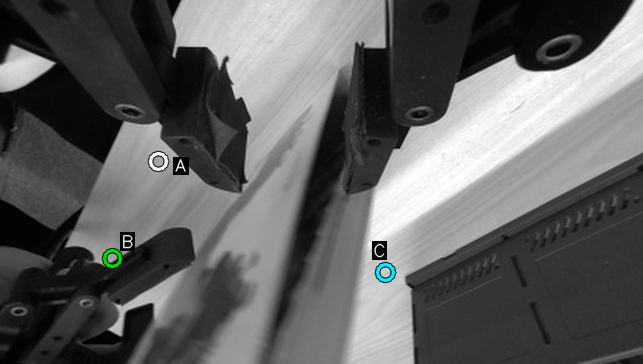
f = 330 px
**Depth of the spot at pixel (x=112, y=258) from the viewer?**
328 mm

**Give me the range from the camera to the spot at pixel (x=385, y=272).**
272 mm

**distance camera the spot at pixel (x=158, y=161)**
251 mm

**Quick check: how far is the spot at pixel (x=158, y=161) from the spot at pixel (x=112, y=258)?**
147 mm

